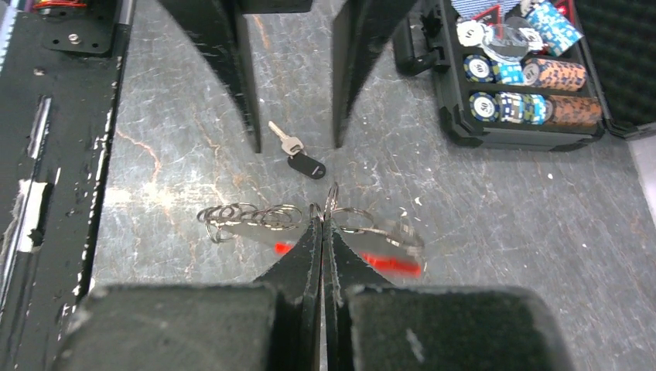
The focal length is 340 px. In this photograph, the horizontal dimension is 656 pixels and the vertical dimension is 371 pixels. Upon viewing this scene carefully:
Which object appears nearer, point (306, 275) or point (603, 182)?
point (306, 275)

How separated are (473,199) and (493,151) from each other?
79 mm

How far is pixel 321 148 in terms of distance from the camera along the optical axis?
40.6cm

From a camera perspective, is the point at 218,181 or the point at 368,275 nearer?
the point at 368,275

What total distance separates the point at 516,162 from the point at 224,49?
43.4 centimetres

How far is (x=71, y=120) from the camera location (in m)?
0.362

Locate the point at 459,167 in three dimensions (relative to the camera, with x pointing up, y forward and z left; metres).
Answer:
(0.025, 0.432, -0.173)

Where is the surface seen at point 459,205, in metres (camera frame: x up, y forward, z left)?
(-0.023, 0.416, -0.165)

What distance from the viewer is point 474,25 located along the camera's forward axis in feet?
1.419

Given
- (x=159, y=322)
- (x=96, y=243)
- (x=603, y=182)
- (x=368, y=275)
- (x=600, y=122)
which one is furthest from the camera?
(x=603, y=182)

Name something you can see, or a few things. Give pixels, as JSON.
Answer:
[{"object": "keyring", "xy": [256, 219]}]

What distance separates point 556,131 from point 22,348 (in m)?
0.603

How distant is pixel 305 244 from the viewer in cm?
10.9

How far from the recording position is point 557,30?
1.428 feet

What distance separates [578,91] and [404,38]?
0.790ft

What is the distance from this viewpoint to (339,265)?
91 mm

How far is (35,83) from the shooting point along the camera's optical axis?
365 mm

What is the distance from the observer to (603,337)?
1.305 ft
